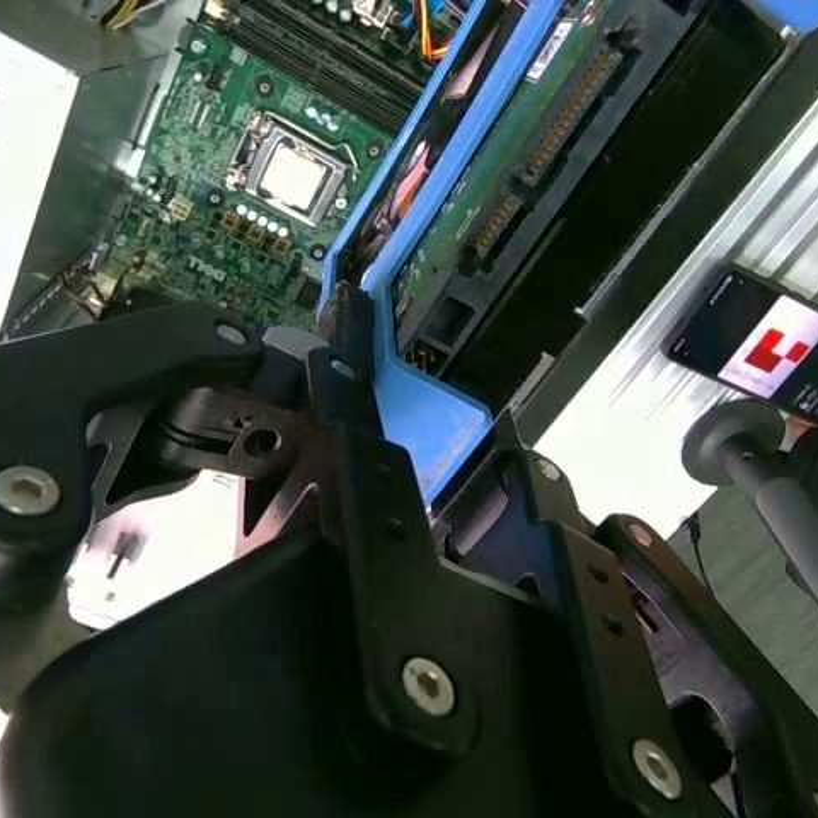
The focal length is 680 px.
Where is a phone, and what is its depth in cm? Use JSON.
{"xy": [750, 336], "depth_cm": 48.6}
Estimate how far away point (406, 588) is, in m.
0.077
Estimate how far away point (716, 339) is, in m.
0.487
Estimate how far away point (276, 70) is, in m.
0.394
